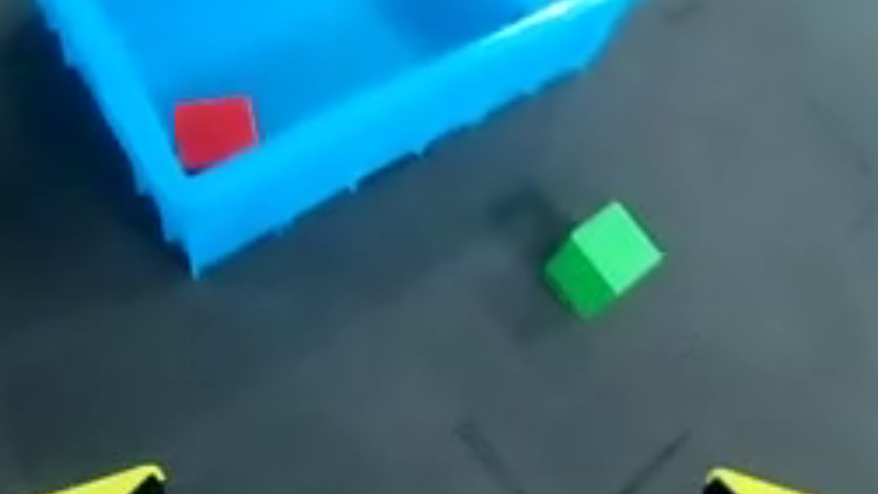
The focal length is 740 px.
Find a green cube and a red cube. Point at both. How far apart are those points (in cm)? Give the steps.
Green cube: at (599, 264), depth ≈ 27.4 cm
Red cube: at (215, 127), depth ≈ 25.3 cm
Difference across the image ≈ 14.9 cm
Depth difference = 27.4 - 25.3 = 2.1 cm
Total distance = √(difference across the image² + depth difference²) = √(14.9² + 2.1²) = 15.0 cm
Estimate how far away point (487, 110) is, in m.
0.323
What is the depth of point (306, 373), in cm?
25.7
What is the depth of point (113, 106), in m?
0.205
